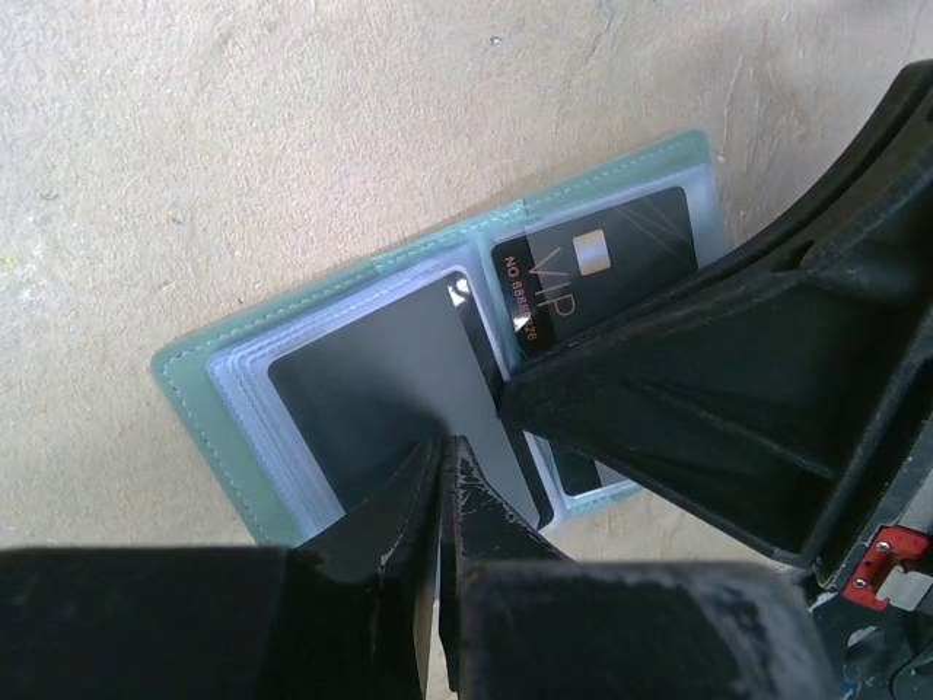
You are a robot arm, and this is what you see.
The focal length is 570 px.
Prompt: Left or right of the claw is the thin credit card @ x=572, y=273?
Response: right

